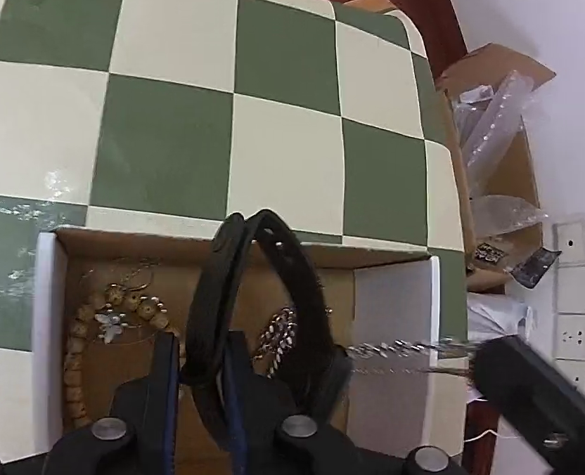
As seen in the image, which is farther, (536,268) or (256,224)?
(536,268)

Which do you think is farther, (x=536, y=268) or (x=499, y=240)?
(x=499, y=240)

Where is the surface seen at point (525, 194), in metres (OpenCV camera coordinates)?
(0.491, -0.083, 0.800)

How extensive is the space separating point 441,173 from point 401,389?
0.573ft

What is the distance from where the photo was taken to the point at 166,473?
7.0cm

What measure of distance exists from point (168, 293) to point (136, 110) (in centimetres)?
10.4

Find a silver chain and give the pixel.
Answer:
(391,353)

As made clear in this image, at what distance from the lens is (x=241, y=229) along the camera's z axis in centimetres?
13.6

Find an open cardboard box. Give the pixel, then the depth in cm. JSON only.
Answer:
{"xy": [395, 317], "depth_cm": 23.3}

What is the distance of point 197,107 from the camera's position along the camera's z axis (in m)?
0.241

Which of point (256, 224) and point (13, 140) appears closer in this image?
point (256, 224)

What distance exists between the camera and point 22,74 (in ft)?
0.642

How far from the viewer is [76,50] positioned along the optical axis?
0.695 feet

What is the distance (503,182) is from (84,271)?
2.809 ft

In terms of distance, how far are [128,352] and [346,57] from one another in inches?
9.72

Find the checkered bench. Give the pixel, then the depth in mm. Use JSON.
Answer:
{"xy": [46, 121], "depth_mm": 200}

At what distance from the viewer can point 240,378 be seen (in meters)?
0.099

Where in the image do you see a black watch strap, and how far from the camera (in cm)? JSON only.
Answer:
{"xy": [229, 275], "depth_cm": 12.7}

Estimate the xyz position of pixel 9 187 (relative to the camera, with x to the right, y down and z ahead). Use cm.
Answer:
(-14.5, -2.6, 18.8)

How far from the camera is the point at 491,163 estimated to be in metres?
0.831

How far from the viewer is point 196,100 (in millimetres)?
241

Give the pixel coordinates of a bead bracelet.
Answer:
(79, 353)
